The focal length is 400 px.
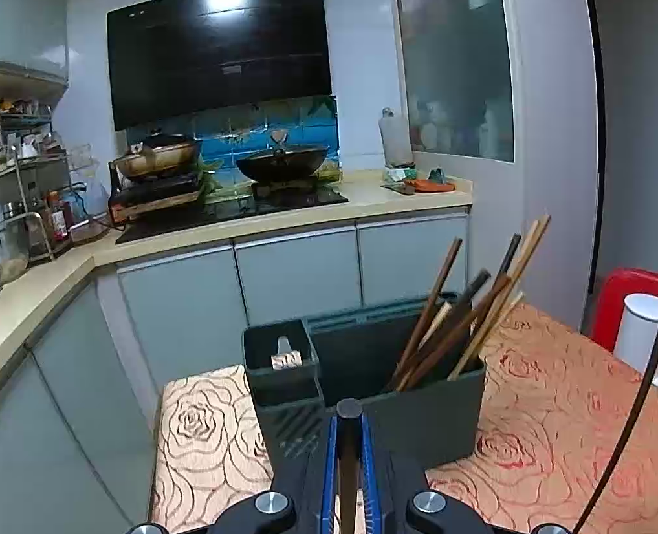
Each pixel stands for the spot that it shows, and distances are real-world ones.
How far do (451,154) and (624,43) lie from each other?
1.571 metres

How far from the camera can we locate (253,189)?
1413mm

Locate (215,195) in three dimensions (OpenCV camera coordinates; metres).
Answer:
(-0.456, -0.299, 1.563)

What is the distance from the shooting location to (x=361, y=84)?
1.600 metres

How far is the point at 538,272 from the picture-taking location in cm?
105.3

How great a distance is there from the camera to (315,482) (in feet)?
0.273

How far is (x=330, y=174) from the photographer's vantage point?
66.10 inches

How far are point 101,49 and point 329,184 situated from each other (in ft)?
3.866

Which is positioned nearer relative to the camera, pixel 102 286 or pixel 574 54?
pixel 574 54

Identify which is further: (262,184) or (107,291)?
(262,184)

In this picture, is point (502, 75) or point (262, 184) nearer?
point (502, 75)

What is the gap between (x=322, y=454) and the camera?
9.4cm

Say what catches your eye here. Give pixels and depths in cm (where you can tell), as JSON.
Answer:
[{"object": "white lidded jug", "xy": [646, 337], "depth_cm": 65.1}, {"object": "dark chopstick", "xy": [347, 514]}, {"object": "dark green utensil holder", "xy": [428, 411], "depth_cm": 33.4}, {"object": "kitchen counter", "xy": [21, 314], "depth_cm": 65.8}, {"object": "rose-patterned table", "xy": [635, 482], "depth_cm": 27.9}]

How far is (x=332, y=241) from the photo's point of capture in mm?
1194

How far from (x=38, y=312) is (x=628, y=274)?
1413 mm

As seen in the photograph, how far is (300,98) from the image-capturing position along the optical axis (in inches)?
61.82

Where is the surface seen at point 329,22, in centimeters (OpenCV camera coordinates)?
(-0.7, -106.1, 148.8)

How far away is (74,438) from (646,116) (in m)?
2.802
